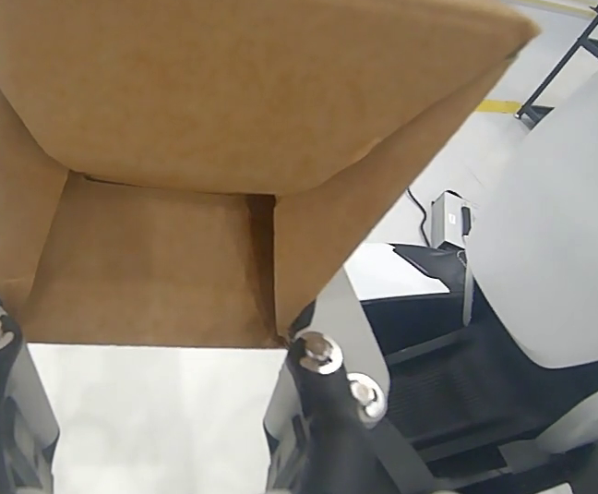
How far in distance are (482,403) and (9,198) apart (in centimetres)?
76.5

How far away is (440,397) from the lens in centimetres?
74.6

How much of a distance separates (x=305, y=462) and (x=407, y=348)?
736 mm

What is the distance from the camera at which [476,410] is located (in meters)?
0.728

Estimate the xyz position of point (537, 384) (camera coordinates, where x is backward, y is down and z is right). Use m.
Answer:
(-0.677, 0.179, 0.303)

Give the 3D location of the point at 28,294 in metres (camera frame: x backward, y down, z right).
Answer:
(-0.087, 0.011, -0.059)

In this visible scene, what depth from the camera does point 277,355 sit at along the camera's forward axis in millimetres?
354

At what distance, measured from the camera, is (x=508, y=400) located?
2.341ft

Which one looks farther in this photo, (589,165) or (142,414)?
(589,165)

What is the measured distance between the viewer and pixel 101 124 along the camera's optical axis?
58 mm

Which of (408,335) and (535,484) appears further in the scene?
(408,335)

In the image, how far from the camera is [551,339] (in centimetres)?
42.6

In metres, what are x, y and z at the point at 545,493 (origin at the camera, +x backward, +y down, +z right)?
(-0.688, 0.329, 0.325)

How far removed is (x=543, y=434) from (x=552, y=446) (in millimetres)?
31

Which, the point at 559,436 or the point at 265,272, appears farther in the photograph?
the point at 559,436

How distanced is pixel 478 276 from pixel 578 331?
0.100 metres

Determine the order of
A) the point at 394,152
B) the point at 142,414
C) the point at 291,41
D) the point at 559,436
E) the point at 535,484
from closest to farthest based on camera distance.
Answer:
the point at 291,41
the point at 394,152
the point at 142,414
the point at 559,436
the point at 535,484

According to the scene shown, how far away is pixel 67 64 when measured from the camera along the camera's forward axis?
50 mm

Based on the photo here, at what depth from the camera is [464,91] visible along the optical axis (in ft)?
0.236

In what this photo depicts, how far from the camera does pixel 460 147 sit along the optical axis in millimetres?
2052

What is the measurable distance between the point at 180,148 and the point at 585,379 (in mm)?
542

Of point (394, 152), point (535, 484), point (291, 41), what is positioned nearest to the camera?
point (291, 41)

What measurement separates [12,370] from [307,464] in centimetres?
5.6
